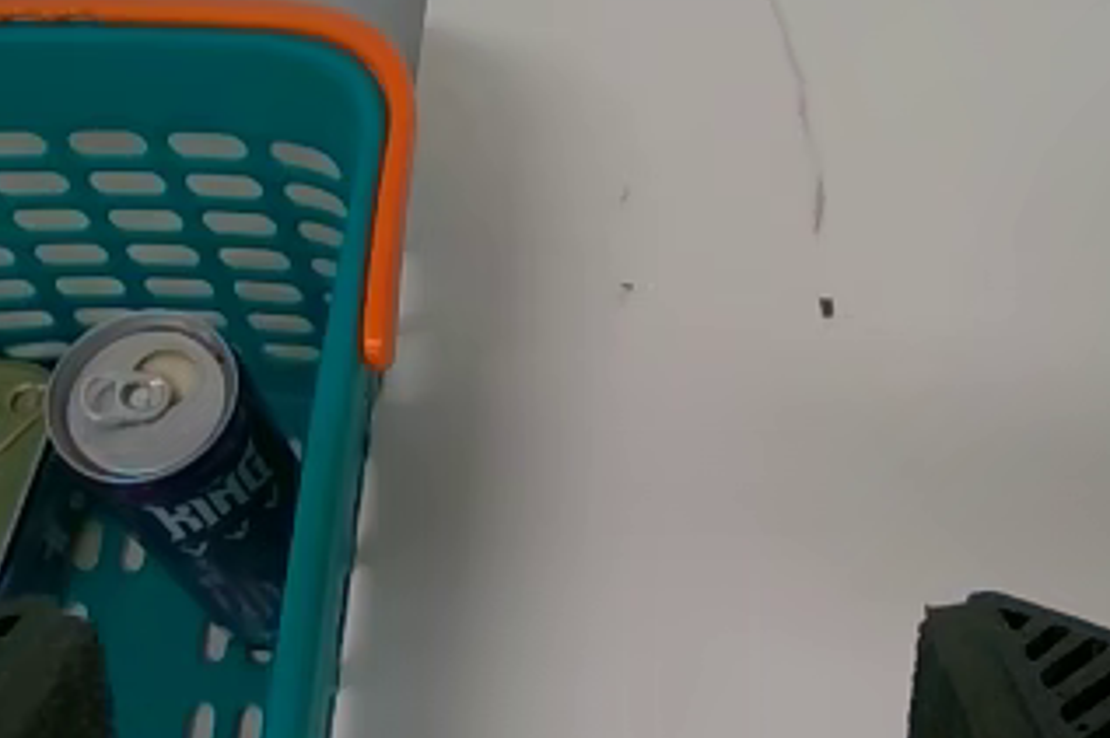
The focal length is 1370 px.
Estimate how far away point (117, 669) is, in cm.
51.1
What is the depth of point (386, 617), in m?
0.37
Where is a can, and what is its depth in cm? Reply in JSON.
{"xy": [162, 424], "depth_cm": 37.5}
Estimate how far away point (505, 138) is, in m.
0.42
